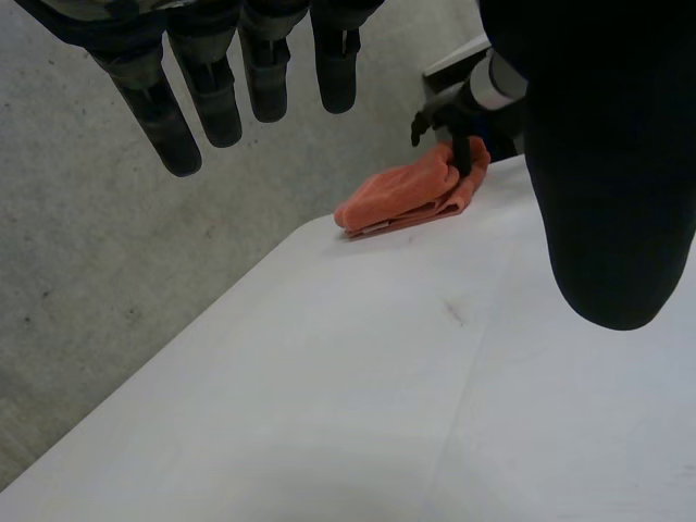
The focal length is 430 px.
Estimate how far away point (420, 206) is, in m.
0.61
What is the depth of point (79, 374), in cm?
59.6
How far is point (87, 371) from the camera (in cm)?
60.5
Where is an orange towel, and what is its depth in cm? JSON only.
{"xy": [419, 193], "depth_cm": 59.0}
